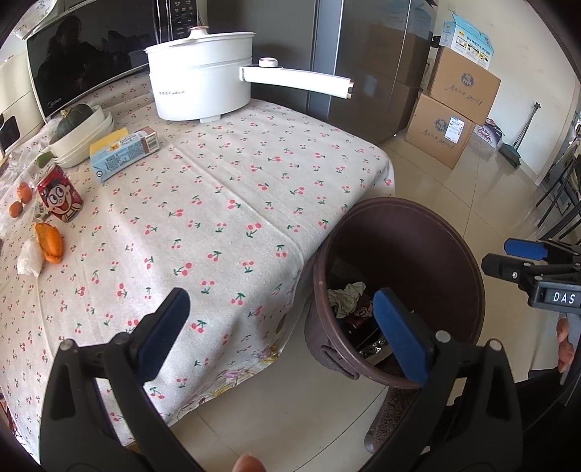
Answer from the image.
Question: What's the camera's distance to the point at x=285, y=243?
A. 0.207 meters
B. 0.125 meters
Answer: A

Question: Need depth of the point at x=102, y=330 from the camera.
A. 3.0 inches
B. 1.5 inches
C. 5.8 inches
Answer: C

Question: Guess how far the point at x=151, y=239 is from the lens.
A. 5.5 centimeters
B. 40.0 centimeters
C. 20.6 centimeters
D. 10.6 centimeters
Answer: C

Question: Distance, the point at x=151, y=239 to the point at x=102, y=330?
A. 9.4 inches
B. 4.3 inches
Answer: B

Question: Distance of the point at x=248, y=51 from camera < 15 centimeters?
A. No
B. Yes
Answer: A

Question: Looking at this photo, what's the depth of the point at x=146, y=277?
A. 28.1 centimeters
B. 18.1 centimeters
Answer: B

